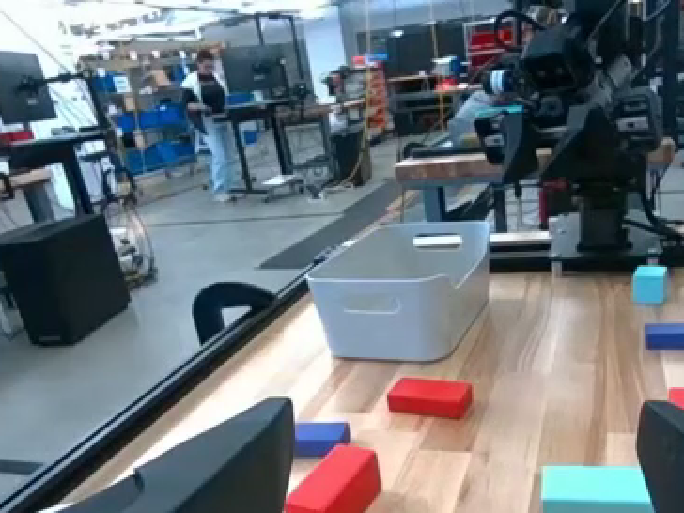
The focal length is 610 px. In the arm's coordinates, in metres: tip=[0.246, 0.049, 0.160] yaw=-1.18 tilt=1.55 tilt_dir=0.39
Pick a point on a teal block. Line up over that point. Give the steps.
Teal block: pixel (596, 506)
Spot straight below the gripper: below the picture
Gap right in the picture ≈ 0.059 m
Gap up in the picture ≈ 0.167 m
Picture right, in the arm's axes = (cos(yaw), sin(yaw)) = (cos(-1.18), sin(-1.18)) = (0.381, -0.925)
Picture up, in the arm's axes = (-sin(yaw), cos(yaw)) = (0.925, 0.381)
Move = gap right × picture right + gap up × picture up = 0.059 × (0.381, -0.925) + 0.167 × (0.925, 0.381) = (0.177, 0.009) m
New position = tip + move = (0.246, 0.049) + (0.177, 0.009) = (0.423, 0.058) m
Distance to move = √(0.177² + 0.009²) = 0.177 m
Lined up before the move (within 0.02 m)? 0.177 ≥ 0.02, so no
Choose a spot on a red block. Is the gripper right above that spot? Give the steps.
Red block: pixel (329, 500)
Spot straight below the gripper: below the picture
Gap right in the picture ≈ -0.084 m
Gap up in the picture ≈ 0.189 m
Picture right, in the arm's axes = (cos(yaw), sin(yaw)) = (cos(-1.18), sin(-1.18)) = (0.381, -0.925)
Picture up, in the arm's axes = (-sin(yaw), cos(yaw)) = (0.925, 0.381)
Move = gap right × picture right + gap up × picture up = -0.084 × (0.381, -0.925) + 0.189 × (0.925, 0.381) = (0.143, 0.150) m
New position = tip + move = (0.246, 0.049) + (0.143, 0.150) = (0.389, 0.199) m
Distance to move = √(0.143² + 0.150²) = 0.207 m
Lined up (within 0.02 m)? 0.207 ≥ 0.02, so no
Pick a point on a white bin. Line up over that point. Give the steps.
White bin: pixel (401, 290)
Spot straight below the gripper: below the picture
Gap right in the picture ≈ -0.044 m
Gap up in the picture ≈ 0.405 m
Picture right, in the arm's axes = (cos(yaw), sin(yaw)) = (cos(-1.18), sin(-1.18)) = (0.381, -0.925)
Picture up, in the arm's axes = (-sin(yaw), cos(yaw)) = (0.925, 0.381)
Move = gap right × picture right + gap up × picture up = -0.044 × (0.381, -0.925) + 0.405 × (0.925, 0.381) = (0.358, 0.195) m
New position = tip + move = (0.246, 0.049) + (0.358, 0.195) = (0.604, 0.244) m
Distance to move = √(0.358² + 0.195²) = 0.408 m
Lined up before the move (within 0.02 m)? 0.408 ≥ 0.02, so no
